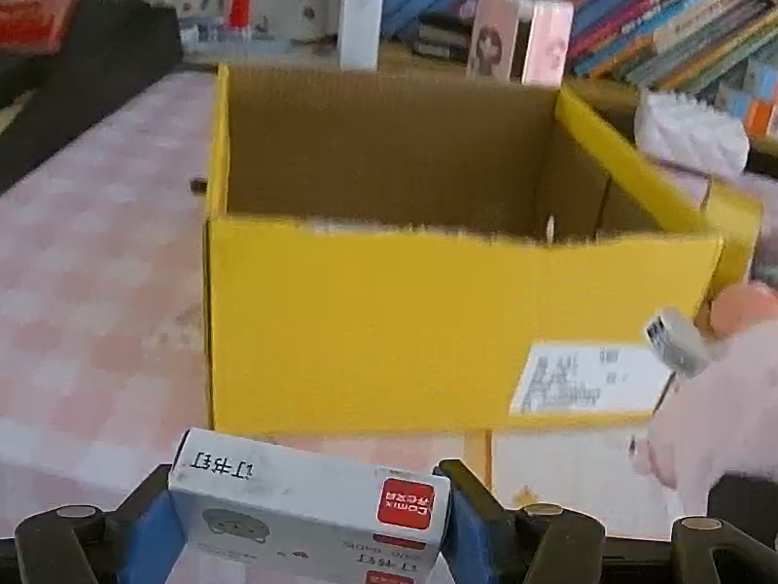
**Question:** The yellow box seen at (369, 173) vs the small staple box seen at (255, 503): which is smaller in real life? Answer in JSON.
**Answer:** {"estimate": "small staple box"}

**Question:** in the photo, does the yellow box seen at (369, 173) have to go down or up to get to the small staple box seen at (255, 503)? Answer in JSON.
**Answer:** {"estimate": "down"}

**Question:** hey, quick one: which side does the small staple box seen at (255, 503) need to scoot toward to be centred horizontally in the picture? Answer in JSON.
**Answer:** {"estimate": "right"}

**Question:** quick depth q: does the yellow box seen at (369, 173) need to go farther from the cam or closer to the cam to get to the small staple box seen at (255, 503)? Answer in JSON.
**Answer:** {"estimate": "closer"}

